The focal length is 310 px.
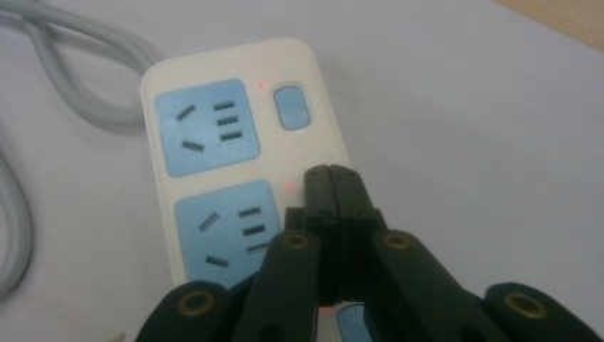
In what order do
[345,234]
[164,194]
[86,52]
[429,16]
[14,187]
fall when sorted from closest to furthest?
[345,234] → [164,194] → [14,187] → [86,52] → [429,16]

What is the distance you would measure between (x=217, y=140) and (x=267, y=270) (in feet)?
0.21

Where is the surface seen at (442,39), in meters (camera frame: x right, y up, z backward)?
(0.078, 0.074, -0.170)

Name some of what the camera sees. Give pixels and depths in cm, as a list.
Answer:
- blue rocker switch [292,107]: 12.0 cm
- strip [227,170]: 11.2 cm

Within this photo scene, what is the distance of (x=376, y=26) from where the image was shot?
0.553 ft

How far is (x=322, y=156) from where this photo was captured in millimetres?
116

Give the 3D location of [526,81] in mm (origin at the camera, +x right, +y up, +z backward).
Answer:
(123, 49, -168)

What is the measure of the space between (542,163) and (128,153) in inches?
7.96

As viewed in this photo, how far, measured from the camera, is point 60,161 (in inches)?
5.38

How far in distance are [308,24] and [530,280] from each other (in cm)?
16.6

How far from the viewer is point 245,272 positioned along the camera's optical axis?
0.10 meters

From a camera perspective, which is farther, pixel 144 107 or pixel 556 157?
pixel 556 157

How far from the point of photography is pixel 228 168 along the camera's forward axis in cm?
11.2

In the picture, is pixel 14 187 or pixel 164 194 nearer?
pixel 164 194

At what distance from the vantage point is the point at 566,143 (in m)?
0.16

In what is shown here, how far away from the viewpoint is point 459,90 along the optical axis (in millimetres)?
163

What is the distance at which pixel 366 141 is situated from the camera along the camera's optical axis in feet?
0.50

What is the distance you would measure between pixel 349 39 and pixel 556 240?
5.62 inches
